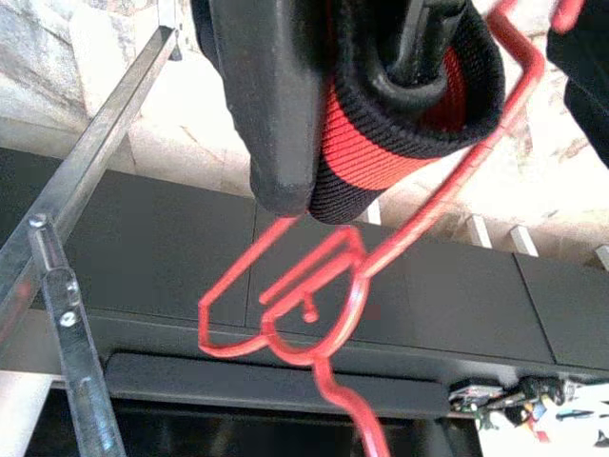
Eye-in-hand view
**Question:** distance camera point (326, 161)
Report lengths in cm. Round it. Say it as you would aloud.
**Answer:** seven centimetres

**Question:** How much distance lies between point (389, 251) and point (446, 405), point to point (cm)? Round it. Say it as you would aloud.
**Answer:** eighty-four centimetres

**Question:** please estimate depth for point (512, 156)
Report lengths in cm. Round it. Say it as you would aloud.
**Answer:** one hundred five centimetres

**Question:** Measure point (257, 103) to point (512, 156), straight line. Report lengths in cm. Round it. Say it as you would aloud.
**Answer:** one hundred fifteen centimetres

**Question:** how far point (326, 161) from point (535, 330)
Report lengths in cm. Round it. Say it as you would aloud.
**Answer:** one hundred four centimetres

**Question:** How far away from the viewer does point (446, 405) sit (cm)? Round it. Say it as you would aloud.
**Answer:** eighty-two centimetres

